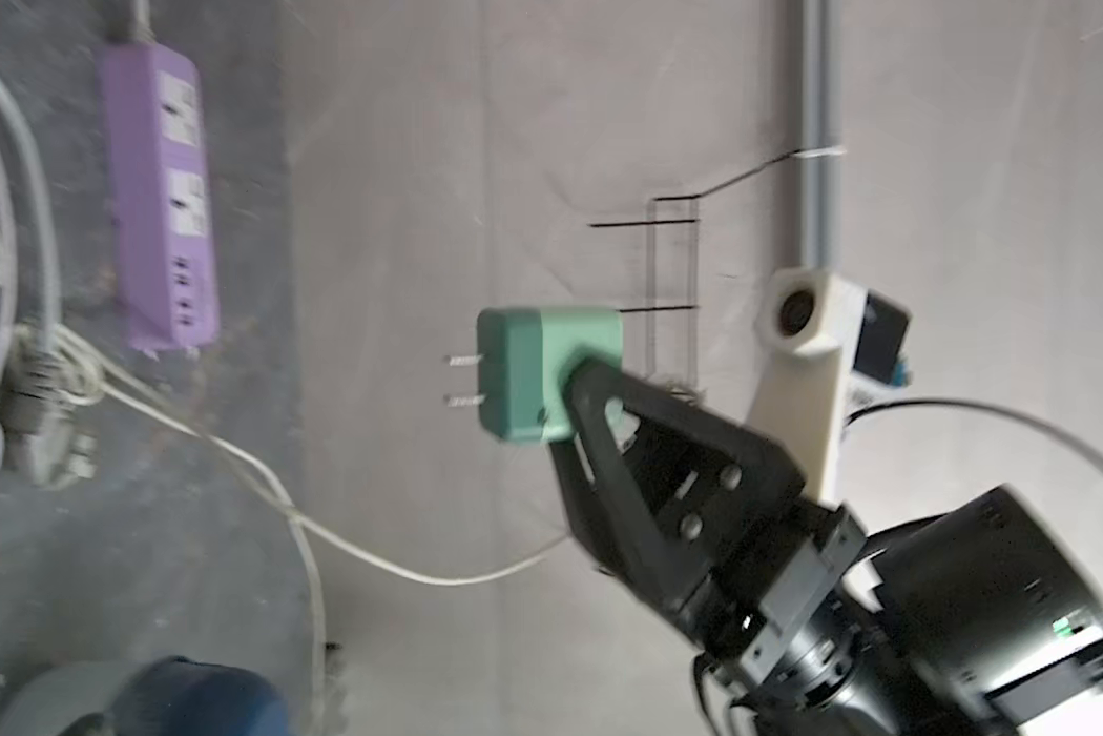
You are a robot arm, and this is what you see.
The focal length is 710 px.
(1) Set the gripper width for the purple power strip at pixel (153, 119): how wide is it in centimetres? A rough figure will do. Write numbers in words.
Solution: Five centimetres.
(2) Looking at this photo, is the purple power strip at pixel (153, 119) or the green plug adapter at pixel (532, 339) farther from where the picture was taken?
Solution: The purple power strip.
